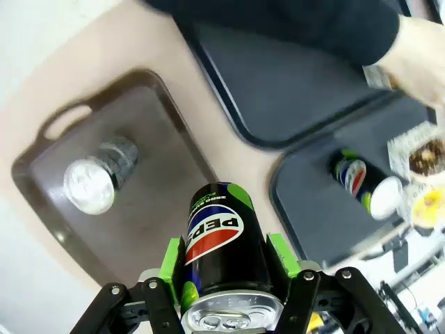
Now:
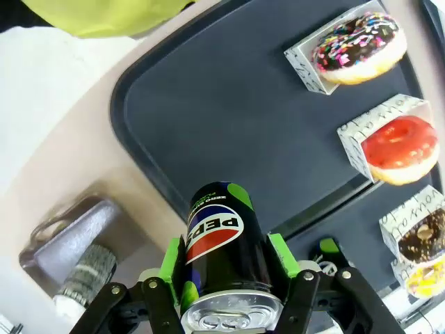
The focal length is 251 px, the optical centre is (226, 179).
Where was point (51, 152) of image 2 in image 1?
[92, 33]
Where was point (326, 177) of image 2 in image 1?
[348, 89]
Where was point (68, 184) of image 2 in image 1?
[101, 67]
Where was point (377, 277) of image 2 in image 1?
hidden
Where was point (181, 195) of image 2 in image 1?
[222, 83]
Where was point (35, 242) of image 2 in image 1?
[40, 140]
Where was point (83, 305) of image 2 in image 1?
[109, 174]
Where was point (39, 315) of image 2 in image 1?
[18, 256]
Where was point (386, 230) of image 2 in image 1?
[395, 150]
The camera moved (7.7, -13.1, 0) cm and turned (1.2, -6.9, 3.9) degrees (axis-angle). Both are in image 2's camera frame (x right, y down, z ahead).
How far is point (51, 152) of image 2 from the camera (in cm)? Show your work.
Same point in image 1: (92, 33)
Lens distortion: too large to triangulate
Estimated depth ~ 27.0 cm
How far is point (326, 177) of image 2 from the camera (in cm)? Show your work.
Same point in image 1: (348, 89)
Lens distortion: too large to triangulate
Estimated depth ~ 29.0 cm
